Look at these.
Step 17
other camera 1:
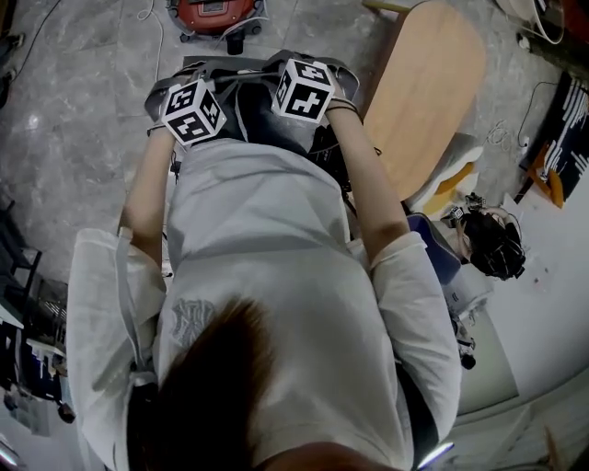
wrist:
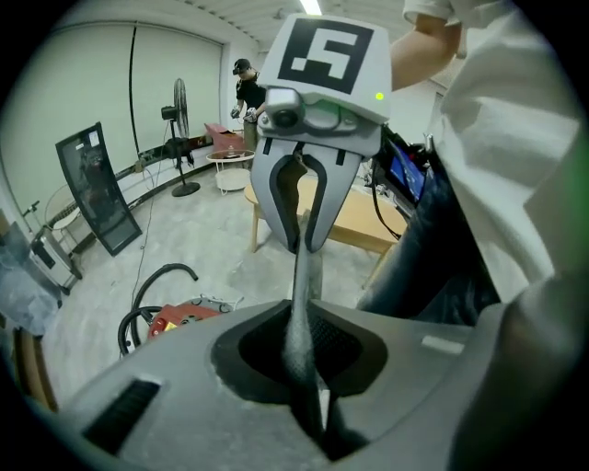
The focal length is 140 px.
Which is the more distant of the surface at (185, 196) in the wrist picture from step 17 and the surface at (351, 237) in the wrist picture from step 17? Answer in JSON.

{"answer": "surface at (185, 196) in the wrist picture from step 17"}

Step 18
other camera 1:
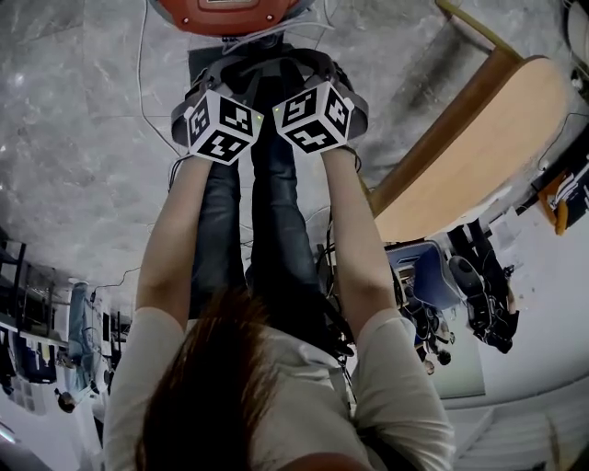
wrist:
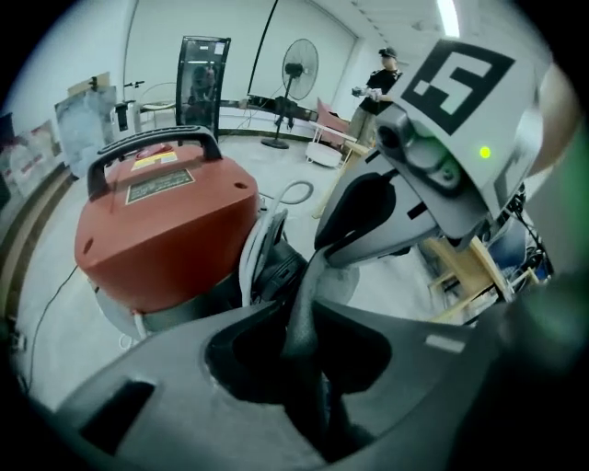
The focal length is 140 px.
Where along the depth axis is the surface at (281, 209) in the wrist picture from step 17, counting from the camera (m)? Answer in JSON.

{"answer_m": 0.13}

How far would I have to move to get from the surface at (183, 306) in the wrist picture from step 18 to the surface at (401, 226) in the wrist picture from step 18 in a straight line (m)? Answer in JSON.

{"answer_m": 0.17}

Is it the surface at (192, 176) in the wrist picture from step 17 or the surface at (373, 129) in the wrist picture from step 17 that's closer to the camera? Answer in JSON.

{"answer": "surface at (373, 129) in the wrist picture from step 17"}

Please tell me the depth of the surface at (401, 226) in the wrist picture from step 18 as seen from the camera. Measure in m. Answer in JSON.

{"answer_m": 0.08}

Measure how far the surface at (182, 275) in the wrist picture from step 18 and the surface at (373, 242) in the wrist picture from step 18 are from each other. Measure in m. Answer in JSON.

{"answer_m": 0.14}

